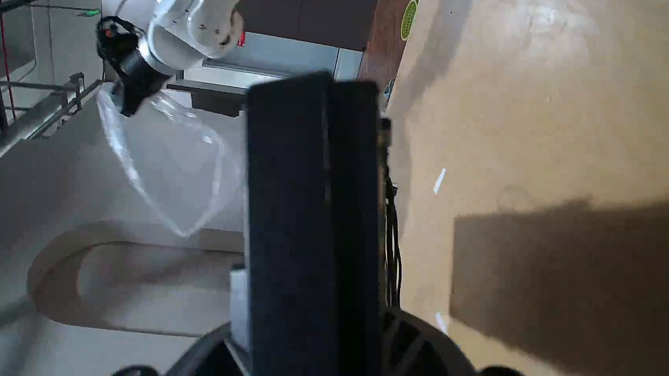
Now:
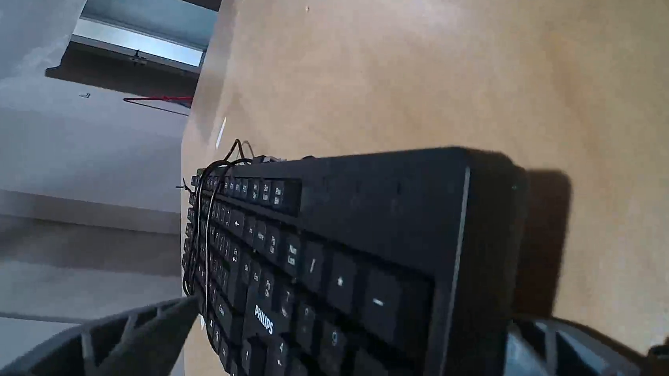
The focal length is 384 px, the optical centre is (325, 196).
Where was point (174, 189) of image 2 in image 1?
hidden
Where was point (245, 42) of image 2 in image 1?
[459, 108]
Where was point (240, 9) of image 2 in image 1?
[441, 77]
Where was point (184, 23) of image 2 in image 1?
[305, 61]
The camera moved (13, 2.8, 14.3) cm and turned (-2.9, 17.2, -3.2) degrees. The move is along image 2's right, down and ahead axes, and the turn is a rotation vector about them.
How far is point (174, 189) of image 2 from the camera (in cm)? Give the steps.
In image 1: hidden, so can't triangulate
Depth: about 240.2 cm
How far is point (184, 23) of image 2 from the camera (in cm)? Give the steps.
In image 1: (305, 61)
Lens distortion: small
With the camera's turn undone = (305, 61) rotated by (2.9, -17.2, 3.2) degrees = (191, 25)
Shift in x = 191 - 184 = 7 px, too small to triangulate
Depth: about 533.6 cm
